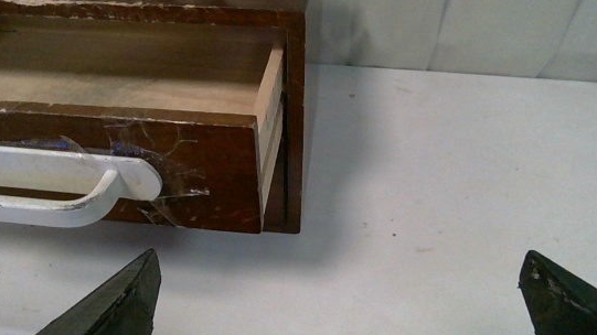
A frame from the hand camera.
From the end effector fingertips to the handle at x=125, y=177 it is 16 cm.
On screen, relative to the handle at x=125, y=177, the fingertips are lower.
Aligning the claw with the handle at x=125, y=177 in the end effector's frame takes 10 cm to the left and 5 cm down.
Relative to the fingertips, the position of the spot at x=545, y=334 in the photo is lower.
